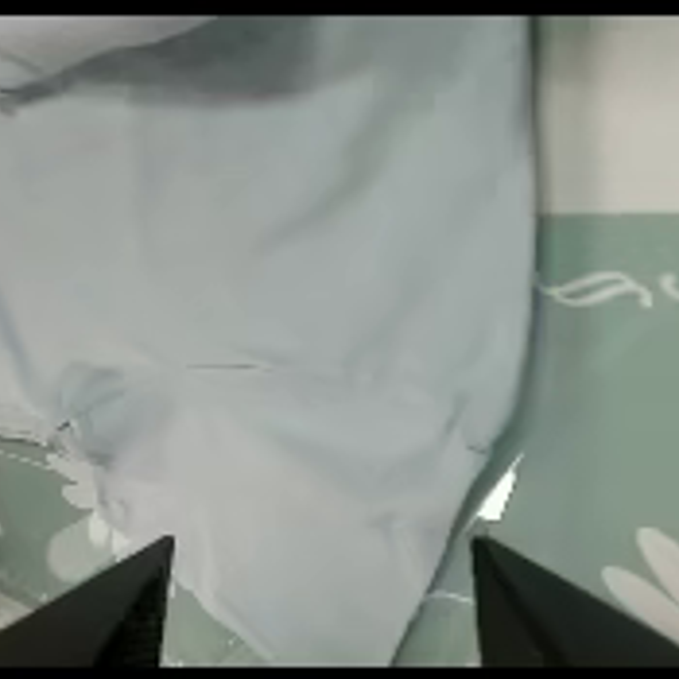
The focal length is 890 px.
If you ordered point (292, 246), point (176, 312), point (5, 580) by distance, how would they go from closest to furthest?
point (292, 246), point (176, 312), point (5, 580)

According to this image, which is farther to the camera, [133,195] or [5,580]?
[5,580]

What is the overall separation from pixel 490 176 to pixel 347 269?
6.1cm

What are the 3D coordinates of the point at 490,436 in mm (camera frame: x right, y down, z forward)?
(45, 29, 266)

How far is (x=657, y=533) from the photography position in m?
0.241

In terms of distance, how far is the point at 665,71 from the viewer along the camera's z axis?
0.194m

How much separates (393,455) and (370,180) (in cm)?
9.4

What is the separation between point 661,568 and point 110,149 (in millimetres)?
231

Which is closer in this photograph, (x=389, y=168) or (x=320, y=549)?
(x=389, y=168)

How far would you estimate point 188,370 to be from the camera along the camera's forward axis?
354 millimetres

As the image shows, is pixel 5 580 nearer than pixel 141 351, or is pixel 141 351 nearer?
pixel 141 351

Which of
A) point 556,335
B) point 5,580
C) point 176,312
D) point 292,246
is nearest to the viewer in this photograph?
point 556,335

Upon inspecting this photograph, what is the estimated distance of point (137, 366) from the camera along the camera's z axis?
377mm

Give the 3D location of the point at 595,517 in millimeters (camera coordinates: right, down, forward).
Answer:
(73, 51, 253)

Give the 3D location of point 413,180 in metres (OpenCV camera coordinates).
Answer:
(0.020, -0.043, 0.247)

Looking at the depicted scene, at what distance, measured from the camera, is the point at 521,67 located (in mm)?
214

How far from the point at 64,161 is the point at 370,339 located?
0.151m

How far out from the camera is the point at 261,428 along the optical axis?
1.108ft

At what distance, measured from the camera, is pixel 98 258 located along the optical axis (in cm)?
36.1

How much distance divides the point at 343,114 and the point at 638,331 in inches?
3.92

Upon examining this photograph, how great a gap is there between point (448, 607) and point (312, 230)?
140 millimetres

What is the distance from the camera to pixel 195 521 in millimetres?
400

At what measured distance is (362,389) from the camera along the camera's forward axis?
0.963ft
